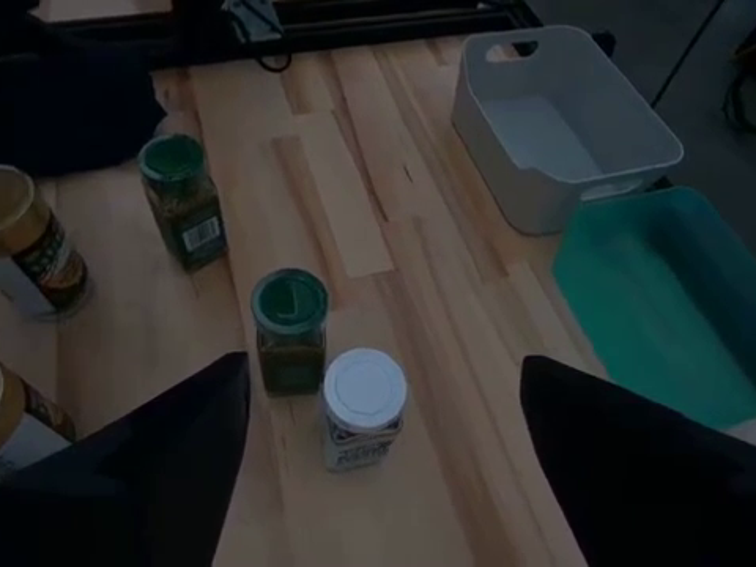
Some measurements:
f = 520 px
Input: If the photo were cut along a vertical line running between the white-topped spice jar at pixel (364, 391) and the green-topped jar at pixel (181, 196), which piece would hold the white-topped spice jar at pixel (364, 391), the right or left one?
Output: Right
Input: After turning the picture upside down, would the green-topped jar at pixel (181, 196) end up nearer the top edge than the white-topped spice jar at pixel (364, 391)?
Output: No
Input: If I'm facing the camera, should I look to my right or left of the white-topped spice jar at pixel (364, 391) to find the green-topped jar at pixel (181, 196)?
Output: Right
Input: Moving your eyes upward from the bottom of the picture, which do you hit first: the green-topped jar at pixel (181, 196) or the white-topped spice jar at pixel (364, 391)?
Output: The white-topped spice jar
